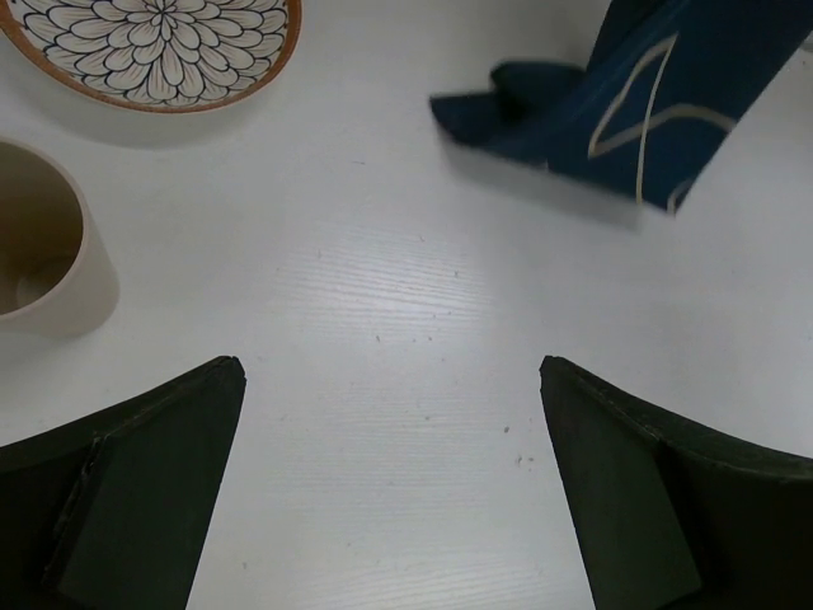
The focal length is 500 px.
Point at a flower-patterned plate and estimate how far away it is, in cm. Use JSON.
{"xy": [154, 56], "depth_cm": 37.5}
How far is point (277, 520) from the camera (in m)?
0.344
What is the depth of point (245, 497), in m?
0.341
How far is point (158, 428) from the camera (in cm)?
9.9
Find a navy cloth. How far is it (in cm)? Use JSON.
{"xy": [633, 126], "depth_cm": 41.7}
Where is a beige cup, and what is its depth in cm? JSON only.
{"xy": [55, 292], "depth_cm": 22.1}
